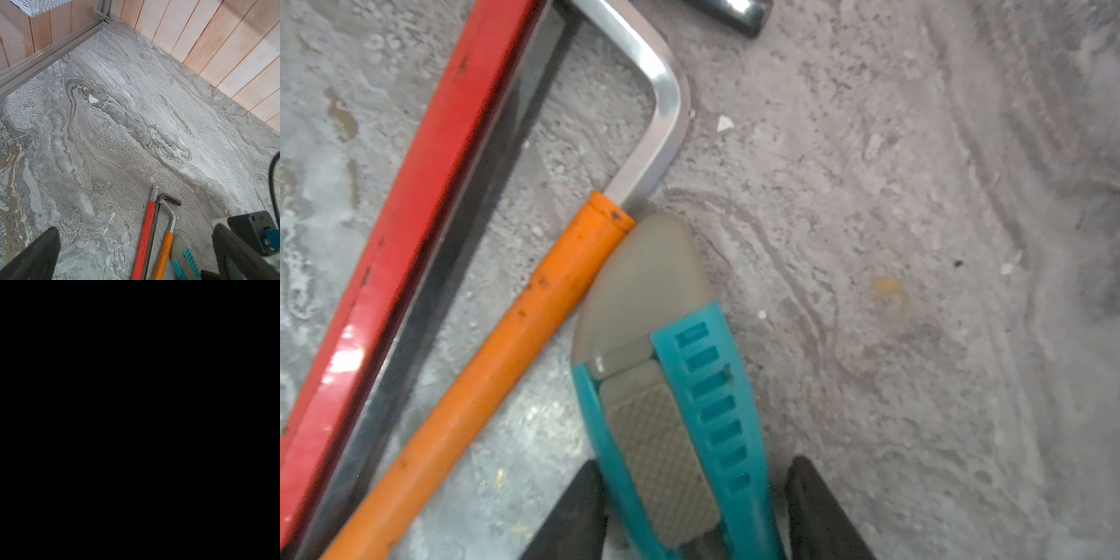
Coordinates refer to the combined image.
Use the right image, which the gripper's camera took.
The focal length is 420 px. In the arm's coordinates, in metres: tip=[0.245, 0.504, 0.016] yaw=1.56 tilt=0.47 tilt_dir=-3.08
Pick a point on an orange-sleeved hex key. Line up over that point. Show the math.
Orange-sleeved hex key: at (487, 383)
Spot straight below the gripper: (690, 482)
Gap right in the picture ≈ -0.041 m
Gap up in the picture ≈ 0.024 m
Picture right, in the arm's axes = (cos(yaw), sin(yaw)) = (cos(1.56), sin(1.56)) = (0.011, 1.000)
Picture up, in the arm's axes = (-sin(yaw), cos(yaw)) = (-1.000, 0.011)
Move = gap right * picture right + gap up * picture up = -0.041 * (0.011, 1.000) + 0.024 * (-1.000, 0.011) = (-0.024, -0.041) m
Goal = tip + move = (0.245, 0.504) + (-0.024, -0.041) = (0.221, 0.463) m
Distance to move = sqrt((-0.024)^2 + (-0.041)^2) = 0.048 m
Lined up before moving (within 0.02 m)? 0.048 >= 0.02, so no
